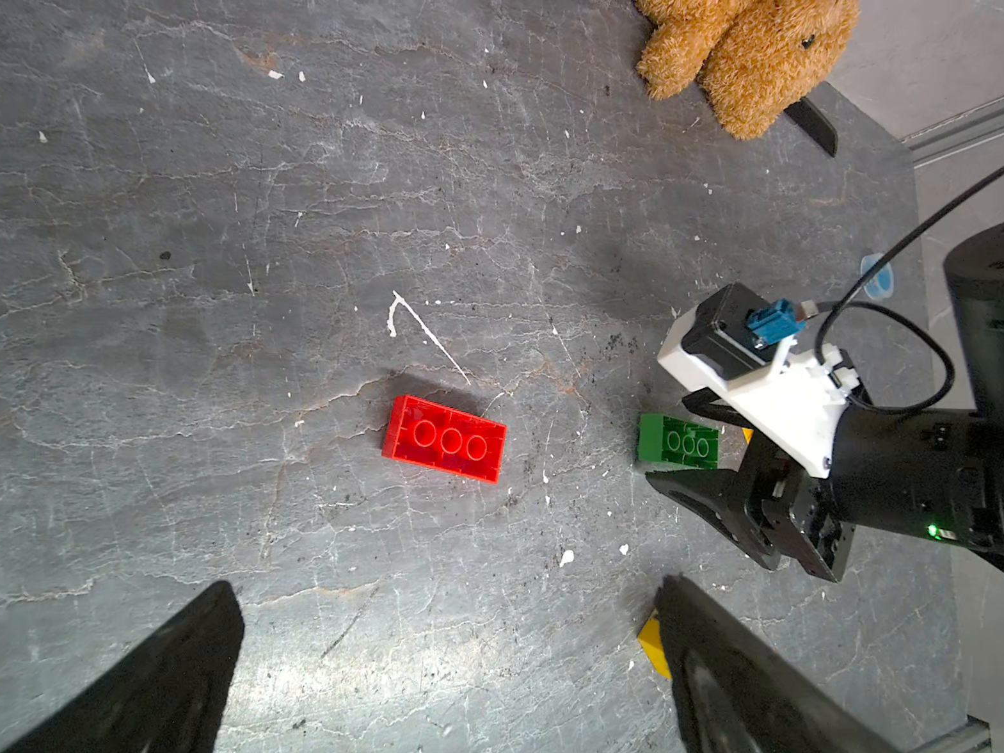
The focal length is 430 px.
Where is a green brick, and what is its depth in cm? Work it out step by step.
Position in the image: (677, 444)
Endpoints: (638, 439), (718, 445)
Size in pixels = √((718 − 638)² + (445 − 439)²) = 80 px
True size ≈ 6.1 cm
Depth = focal length × true size ÷ size in pixels = 430 × 6.1 ÷ 80 = 32.8 cm
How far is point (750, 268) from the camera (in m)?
0.410
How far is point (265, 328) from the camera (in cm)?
21.7
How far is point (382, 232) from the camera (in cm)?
24.9
